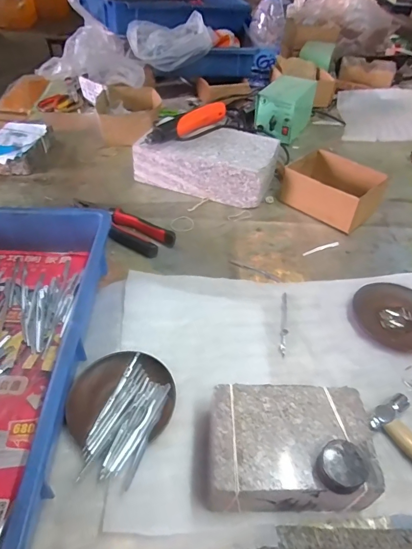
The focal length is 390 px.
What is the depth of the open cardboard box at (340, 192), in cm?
70.2
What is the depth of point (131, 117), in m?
0.861
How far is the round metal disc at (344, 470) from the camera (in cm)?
33.0
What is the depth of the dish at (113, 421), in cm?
41.8
